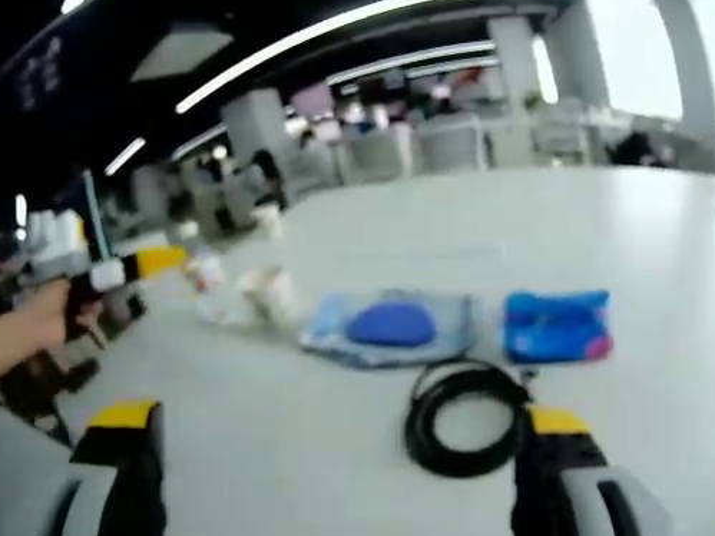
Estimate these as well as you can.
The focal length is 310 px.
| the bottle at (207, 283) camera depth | 46.1 cm |
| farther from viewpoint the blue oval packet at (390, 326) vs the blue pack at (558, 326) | The blue oval packet |
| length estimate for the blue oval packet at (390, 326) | 10.4 cm |
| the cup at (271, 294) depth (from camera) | 39.7 cm |
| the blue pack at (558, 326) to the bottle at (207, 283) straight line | 48.6 cm |
